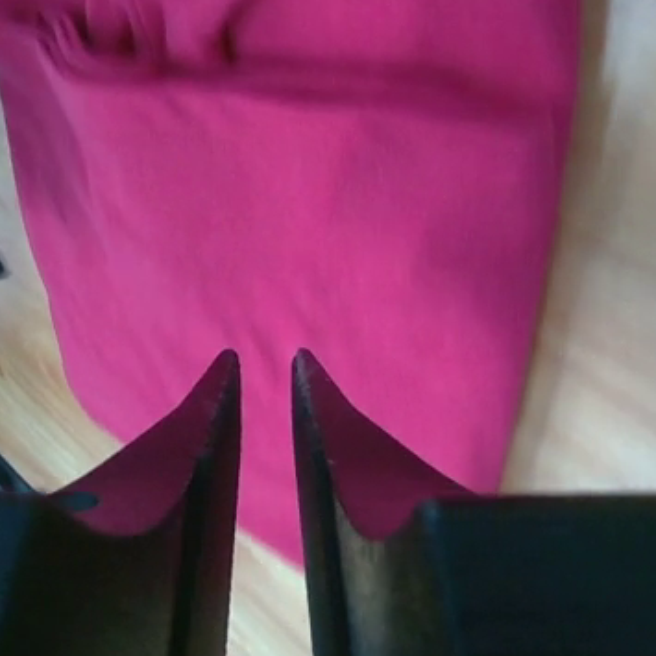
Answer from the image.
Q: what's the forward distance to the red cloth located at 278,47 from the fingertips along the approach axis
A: 6.8 centimeters more.
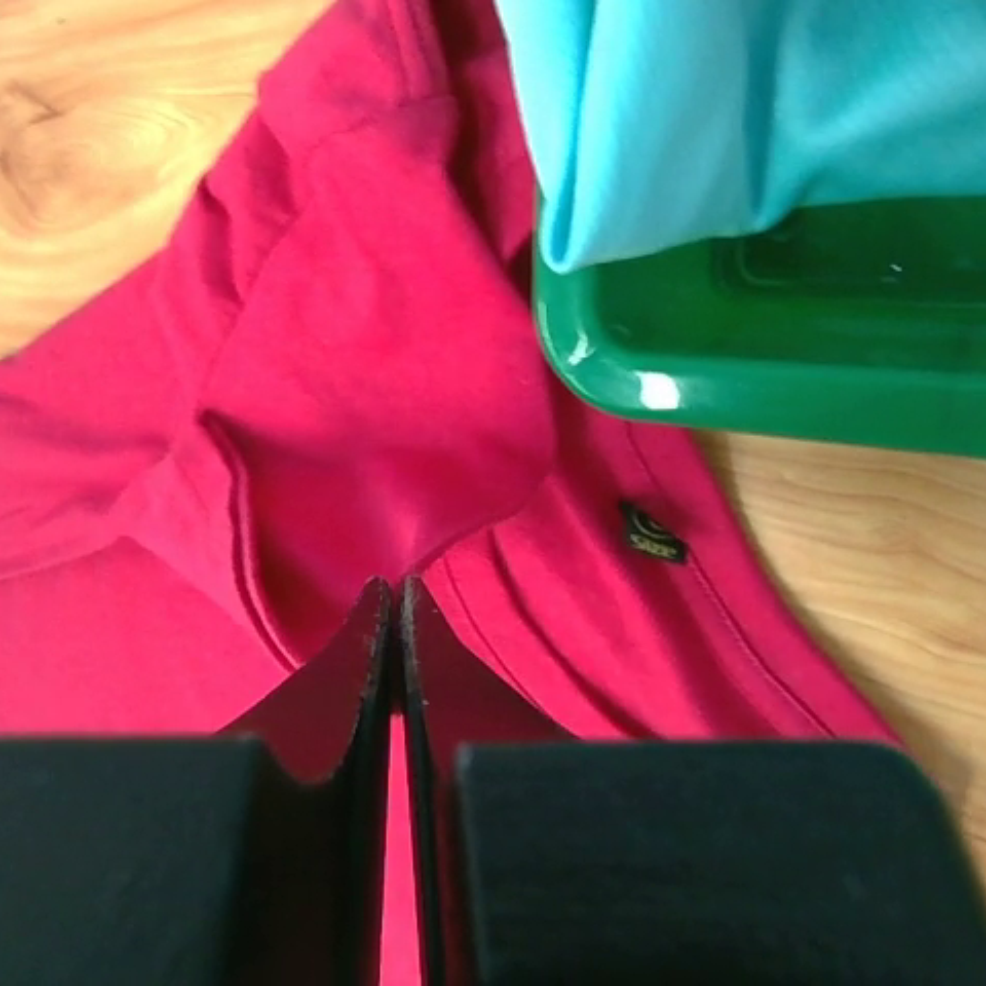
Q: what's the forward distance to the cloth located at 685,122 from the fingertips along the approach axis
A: 2.8 centimeters more.
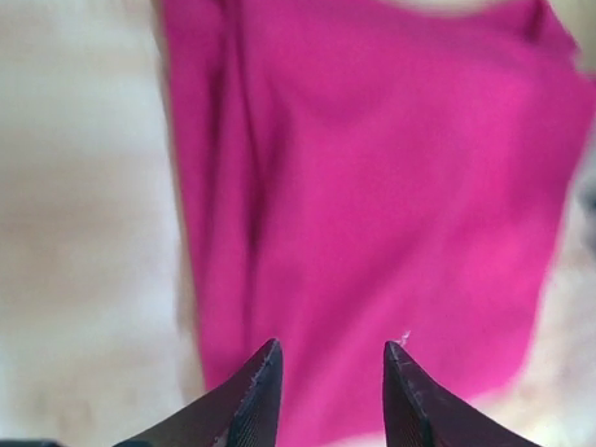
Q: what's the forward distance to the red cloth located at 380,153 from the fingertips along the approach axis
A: 10.3 centimeters more.
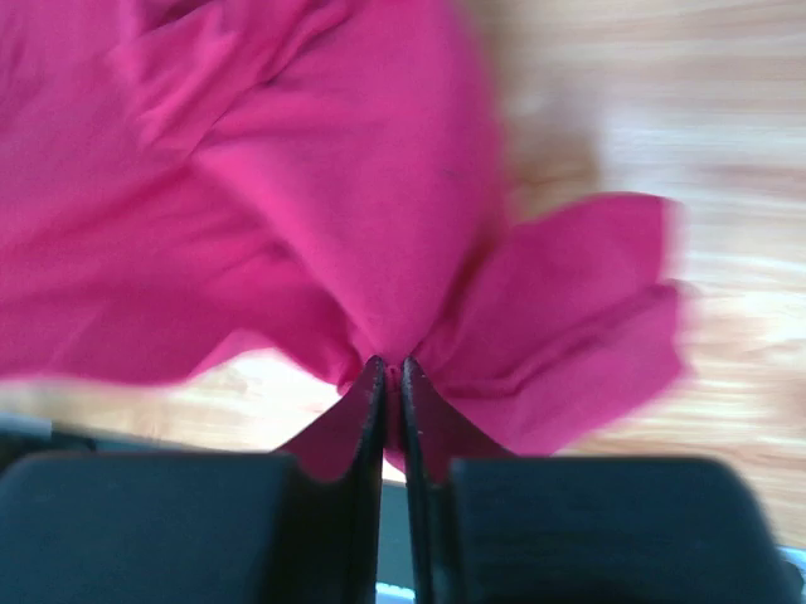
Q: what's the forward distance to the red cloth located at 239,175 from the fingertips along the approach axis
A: 15.4 centimeters more.
